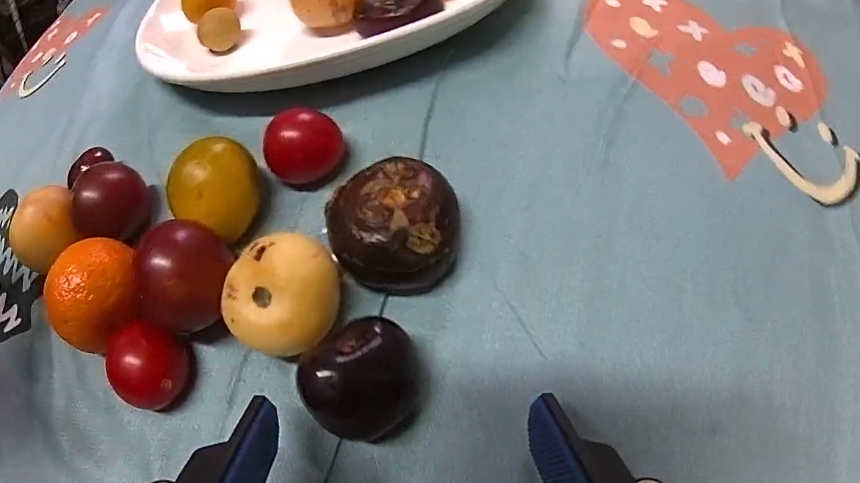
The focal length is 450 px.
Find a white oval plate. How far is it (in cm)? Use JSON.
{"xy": [303, 64], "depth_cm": 16.2}
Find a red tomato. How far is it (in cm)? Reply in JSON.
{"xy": [148, 362], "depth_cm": 13.1}
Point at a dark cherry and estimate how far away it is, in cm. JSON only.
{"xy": [357, 379], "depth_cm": 11.5}
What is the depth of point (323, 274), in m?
0.129
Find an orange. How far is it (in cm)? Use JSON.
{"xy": [91, 276], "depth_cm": 13.3}
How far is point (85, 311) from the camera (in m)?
0.131
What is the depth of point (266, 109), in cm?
19.6
